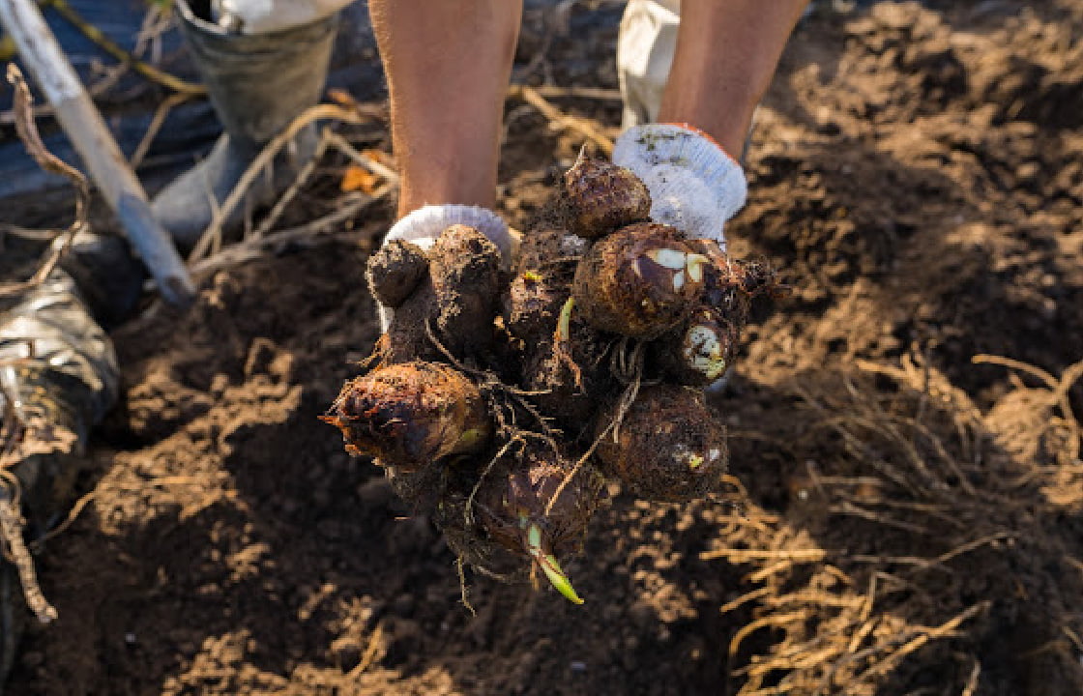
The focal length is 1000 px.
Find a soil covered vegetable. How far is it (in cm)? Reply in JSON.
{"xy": [548, 372], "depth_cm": 53.1}
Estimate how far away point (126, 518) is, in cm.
72.5
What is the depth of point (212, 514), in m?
0.74
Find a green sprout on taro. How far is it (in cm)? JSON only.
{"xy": [548, 562], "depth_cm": 50.0}
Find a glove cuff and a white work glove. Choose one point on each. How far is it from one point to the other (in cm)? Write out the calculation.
Glove cuff: at (690, 159), depth ≈ 62.9 cm
White work glove: at (441, 220), depth ≈ 61.9 cm
Gap across the image ≈ 16.1 cm
Depth gap = 62.9 - 61.9 = 1.0 cm
Distance = √(gap across the image² + depth gap²) = √(16.1² + 1.0²) = 16.1 cm
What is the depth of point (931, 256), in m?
0.89
